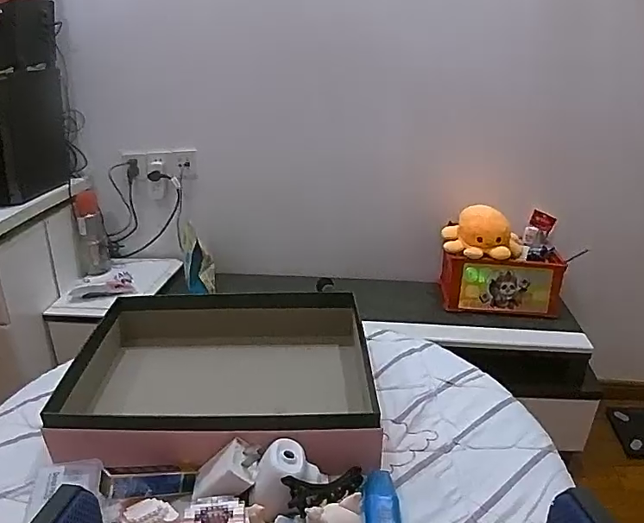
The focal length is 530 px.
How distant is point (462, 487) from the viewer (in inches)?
15.04

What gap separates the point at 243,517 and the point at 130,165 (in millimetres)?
1426

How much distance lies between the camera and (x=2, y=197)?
50.37 inches

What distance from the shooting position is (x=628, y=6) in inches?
49.53

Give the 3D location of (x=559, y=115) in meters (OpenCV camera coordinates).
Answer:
(0.680, -0.444, 1.399)

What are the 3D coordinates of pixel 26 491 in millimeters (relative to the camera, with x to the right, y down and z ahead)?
(-247, 181, 361)

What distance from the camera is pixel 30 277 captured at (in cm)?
127.9

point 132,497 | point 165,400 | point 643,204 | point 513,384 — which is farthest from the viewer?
point 643,204

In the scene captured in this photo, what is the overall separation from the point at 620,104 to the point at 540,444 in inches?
52.21

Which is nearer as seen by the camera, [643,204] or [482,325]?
[482,325]

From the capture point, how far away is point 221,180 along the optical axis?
156.2 centimetres

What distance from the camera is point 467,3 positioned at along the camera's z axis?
132.9 cm

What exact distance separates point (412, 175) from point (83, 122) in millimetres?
1027

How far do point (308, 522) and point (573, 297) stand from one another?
1.495 m

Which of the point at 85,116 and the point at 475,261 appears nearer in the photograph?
the point at 475,261

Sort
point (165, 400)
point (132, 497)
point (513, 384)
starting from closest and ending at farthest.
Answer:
point (132, 497) → point (165, 400) → point (513, 384)

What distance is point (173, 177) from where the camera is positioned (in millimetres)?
1565

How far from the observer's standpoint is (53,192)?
1394 millimetres

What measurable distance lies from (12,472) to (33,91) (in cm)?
126.3

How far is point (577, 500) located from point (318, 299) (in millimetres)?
516

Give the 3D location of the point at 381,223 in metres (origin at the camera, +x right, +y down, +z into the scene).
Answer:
(0.173, -0.114, 1.561)

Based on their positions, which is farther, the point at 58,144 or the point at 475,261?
the point at 58,144

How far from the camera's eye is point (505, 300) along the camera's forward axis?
1.369 meters
